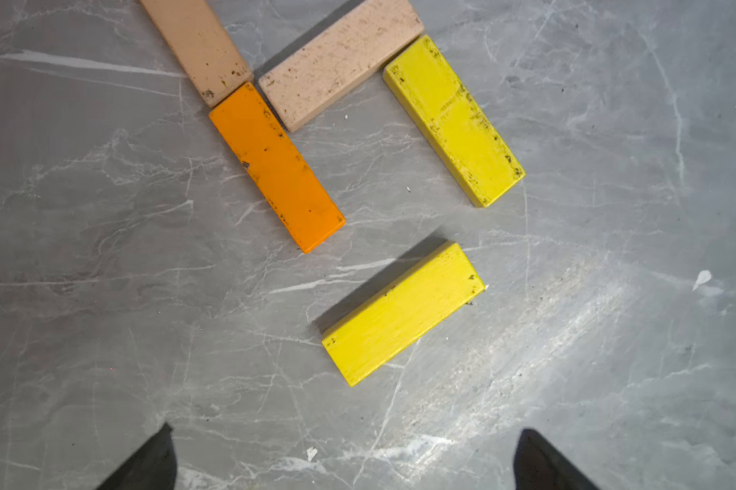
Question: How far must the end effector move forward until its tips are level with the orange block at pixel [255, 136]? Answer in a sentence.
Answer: The forward distance from the fingertips along the gripper's pointing direction to the orange block at pixel [255, 136] is 5.6in.

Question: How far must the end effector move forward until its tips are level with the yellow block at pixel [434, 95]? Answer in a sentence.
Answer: The forward distance from the fingertips along the gripper's pointing direction to the yellow block at pixel [434, 95] is 6.0in.

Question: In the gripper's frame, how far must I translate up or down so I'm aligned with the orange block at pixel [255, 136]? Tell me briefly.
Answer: Move the gripper 1.6in up.

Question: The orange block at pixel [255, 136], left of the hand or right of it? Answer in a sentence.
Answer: Relative to the gripper, the orange block at pixel [255, 136] is on the left.

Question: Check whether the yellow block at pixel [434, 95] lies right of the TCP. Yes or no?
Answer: yes

